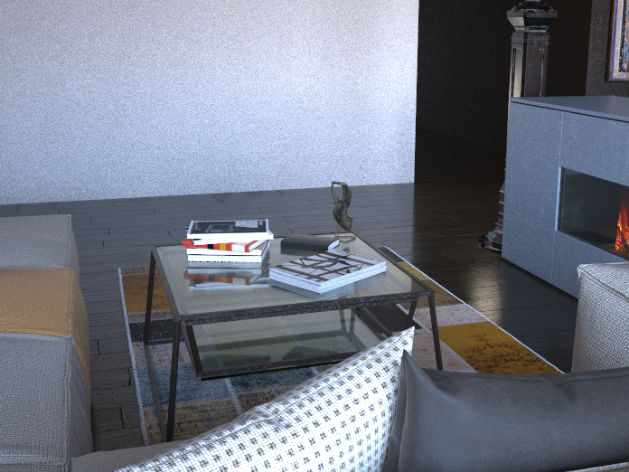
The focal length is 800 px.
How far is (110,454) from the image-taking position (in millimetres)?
1570

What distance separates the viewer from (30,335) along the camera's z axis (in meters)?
2.12

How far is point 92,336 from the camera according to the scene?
315 centimetres

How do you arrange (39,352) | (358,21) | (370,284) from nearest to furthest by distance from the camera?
1. (39,352)
2. (370,284)
3. (358,21)

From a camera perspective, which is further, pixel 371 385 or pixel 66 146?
pixel 66 146

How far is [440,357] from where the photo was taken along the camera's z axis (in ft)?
7.89

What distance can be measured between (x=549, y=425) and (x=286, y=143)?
498 cm

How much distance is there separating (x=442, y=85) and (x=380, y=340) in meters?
6.98

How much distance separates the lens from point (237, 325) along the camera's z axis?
2.70 meters

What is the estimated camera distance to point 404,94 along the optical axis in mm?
6023

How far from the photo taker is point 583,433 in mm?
1024

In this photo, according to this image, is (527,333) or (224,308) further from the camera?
(527,333)

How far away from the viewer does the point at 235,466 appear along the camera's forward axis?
92cm

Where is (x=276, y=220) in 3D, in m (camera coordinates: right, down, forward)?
(-0.24, -0.10, 5.01)

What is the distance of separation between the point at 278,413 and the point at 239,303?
4.25 ft

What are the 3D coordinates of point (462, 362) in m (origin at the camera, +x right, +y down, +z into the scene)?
(0.53, 0.45, 2.85)

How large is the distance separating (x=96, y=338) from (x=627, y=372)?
7.85ft

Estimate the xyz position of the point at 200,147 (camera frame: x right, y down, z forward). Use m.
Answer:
(-0.81, -0.62, 5.71)

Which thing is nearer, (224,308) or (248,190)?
(224,308)

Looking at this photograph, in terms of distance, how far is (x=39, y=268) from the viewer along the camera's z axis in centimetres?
274

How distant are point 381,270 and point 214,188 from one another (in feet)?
11.2

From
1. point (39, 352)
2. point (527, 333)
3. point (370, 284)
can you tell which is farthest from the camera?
point (527, 333)

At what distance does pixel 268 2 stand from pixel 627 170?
10.7 feet
